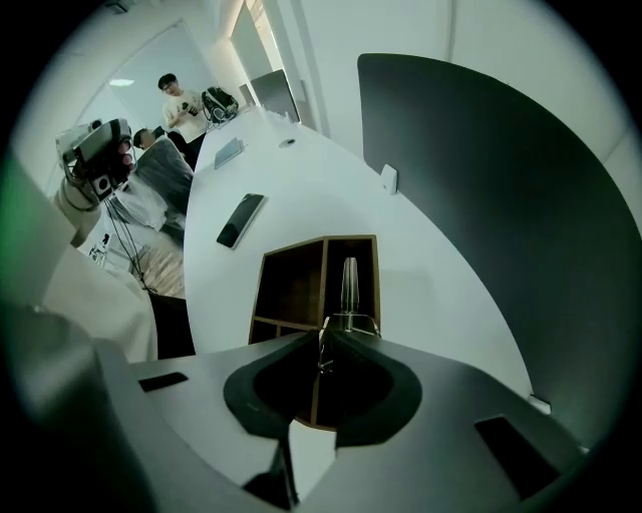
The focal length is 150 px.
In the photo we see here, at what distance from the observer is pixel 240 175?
464 millimetres

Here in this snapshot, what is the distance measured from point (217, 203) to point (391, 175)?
519 millimetres

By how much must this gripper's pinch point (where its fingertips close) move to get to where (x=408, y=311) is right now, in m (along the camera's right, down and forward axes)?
(0.146, 0.035, 0.109)

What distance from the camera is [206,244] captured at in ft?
1.213

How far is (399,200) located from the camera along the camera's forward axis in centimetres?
29.2

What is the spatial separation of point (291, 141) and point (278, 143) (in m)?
0.059

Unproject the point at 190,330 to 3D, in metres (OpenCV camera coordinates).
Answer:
(-0.347, 0.194, 0.299)

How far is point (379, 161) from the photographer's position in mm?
288

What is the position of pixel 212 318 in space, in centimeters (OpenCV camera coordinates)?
(-24.6, 13.8, 28.2)

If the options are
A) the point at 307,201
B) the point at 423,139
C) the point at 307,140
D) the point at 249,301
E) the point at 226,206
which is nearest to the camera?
the point at 423,139

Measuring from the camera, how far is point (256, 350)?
0.071m

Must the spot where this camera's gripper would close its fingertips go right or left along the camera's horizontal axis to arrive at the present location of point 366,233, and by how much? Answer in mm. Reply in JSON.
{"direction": "right", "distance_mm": 93}

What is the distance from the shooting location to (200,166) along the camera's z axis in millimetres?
639

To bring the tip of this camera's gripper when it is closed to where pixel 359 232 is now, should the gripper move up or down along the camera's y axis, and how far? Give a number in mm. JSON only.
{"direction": "up", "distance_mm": 99}

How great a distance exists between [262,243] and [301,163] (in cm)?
27.4

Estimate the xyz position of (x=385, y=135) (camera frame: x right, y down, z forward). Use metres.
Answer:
(0.118, -0.224, 0.223)

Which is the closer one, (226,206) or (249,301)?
(249,301)

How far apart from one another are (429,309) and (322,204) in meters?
0.293

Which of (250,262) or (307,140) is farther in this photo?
(307,140)

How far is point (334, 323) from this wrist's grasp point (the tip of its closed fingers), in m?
0.017

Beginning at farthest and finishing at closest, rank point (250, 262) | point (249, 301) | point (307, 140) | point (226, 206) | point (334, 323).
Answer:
point (307, 140), point (226, 206), point (250, 262), point (249, 301), point (334, 323)

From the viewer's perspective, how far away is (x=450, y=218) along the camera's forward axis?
20.6 centimetres

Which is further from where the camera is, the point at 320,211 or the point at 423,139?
the point at 320,211

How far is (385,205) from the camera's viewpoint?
0.295 meters

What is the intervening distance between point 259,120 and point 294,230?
93.8 cm

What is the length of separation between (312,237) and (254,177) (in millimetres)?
325

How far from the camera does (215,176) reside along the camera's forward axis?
0.521 m
